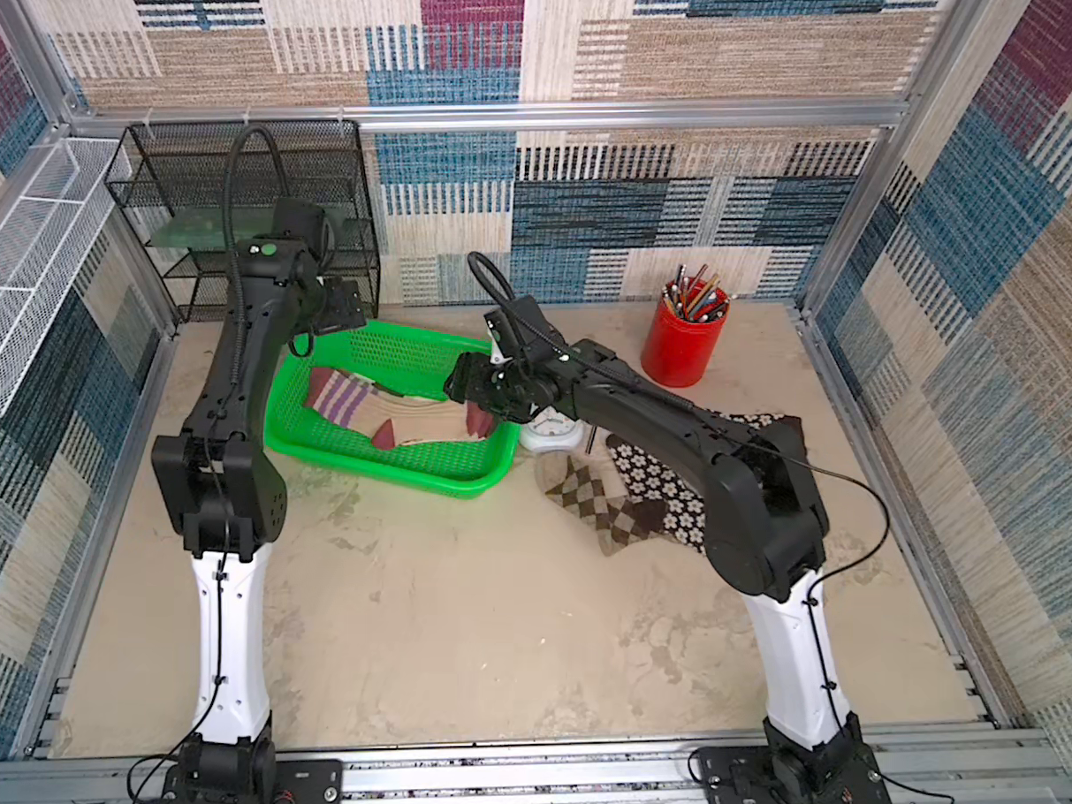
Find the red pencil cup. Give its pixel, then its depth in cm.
(681, 337), 103.6 cm
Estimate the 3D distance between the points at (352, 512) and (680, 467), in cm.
52.7
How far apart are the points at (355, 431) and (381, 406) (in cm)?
5.6
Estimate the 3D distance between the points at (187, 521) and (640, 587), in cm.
58.4
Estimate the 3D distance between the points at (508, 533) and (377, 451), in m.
0.24
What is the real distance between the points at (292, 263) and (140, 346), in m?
0.63
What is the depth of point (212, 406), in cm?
60.3
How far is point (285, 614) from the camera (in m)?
0.88
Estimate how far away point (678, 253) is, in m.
1.20
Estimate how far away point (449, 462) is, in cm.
102.9
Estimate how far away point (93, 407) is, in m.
1.03
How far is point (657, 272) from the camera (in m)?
1.23
